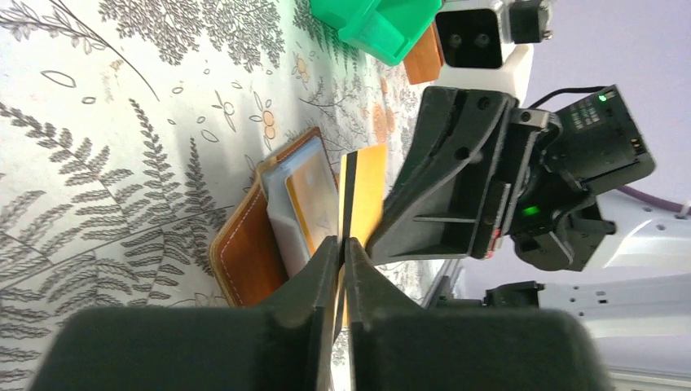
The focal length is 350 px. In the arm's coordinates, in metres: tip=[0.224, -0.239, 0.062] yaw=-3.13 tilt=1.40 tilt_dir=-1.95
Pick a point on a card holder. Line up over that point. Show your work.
Card holder: at (245, 260)
Where the gripper would land: (258, 248)
Gap right in the image: about -0.009 m
Gap up in the image: about -0.007 m
Image right, in the arm's axes = (cos(yaw), sin(yaw)) = (cos(-3.13), sin(-3.13)) = (-1.000, -0.012)
Image up, in the arm's axes = (-sin(yaw), cos(yaw)) = (0.012, -1.000)
Move = gap right * image right + gap up * image up = -0.009 * (-1.000, -0.012) + (-0.007) * (0.012, -1.000) = (0.009, 0.007) m
New position = tip + move = (0.224, -0.239) + (0.009, 0.007) = (0.233, -0.232) m
Distance to move = sqrt(0.009^2 + 0.007^2) = 0.011 m
Lined up to begin with (within 0.02 m)? 0.011 < 0.02, so yes
